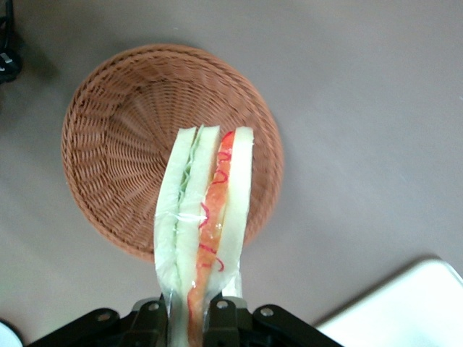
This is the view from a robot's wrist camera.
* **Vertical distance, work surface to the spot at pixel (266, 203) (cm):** 5.4
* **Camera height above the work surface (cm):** 39.7
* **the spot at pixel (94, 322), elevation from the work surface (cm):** 32.1
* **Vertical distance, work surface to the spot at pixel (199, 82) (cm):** 1.6
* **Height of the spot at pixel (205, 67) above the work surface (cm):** 5.3
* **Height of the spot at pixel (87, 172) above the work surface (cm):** 3.3
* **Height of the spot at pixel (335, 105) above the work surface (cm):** 0.0
